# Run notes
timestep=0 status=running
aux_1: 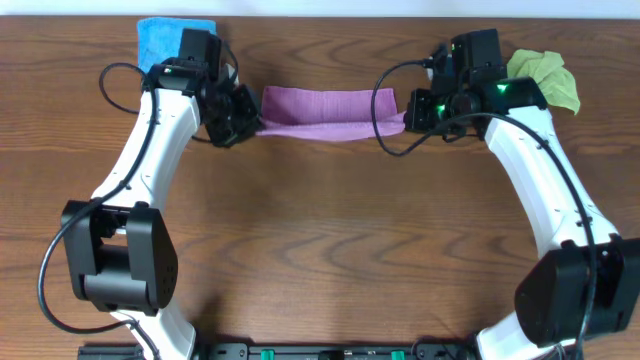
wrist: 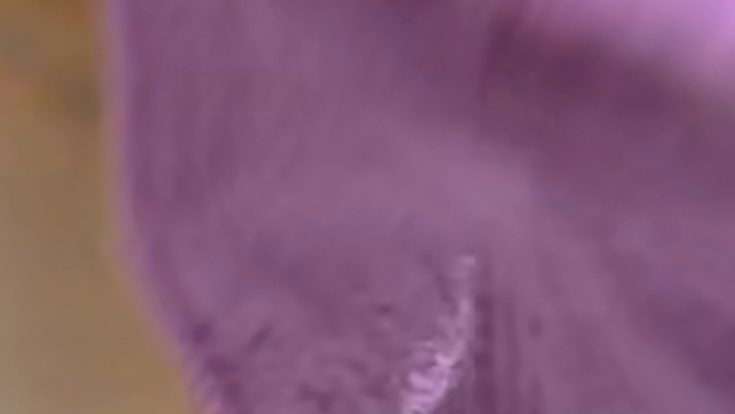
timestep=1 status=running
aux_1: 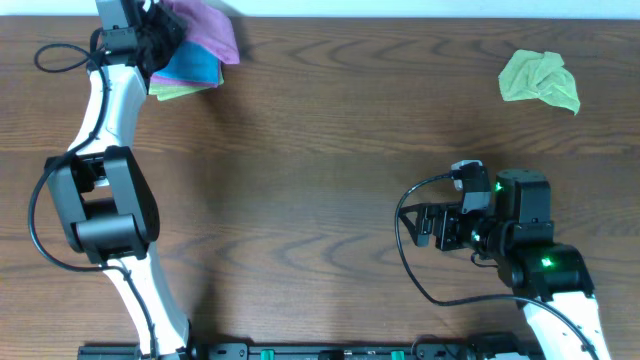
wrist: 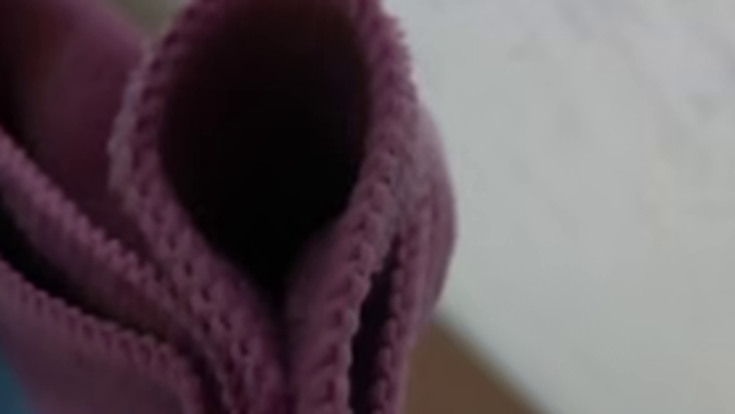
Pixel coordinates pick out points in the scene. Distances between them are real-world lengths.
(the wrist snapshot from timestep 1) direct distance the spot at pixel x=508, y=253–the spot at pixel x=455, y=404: 2.8 inches.
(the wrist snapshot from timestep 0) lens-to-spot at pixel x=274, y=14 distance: 8.1 inches.
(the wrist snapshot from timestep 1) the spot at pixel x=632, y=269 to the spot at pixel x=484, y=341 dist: 3.0 inches.
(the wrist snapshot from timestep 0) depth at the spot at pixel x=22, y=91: 7.5 inches.
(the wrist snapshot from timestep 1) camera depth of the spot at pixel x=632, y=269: 14.5 inches.
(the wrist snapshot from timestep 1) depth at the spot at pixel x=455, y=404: 15.1 inches.
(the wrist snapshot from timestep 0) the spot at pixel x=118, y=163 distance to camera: 8.0 inches.
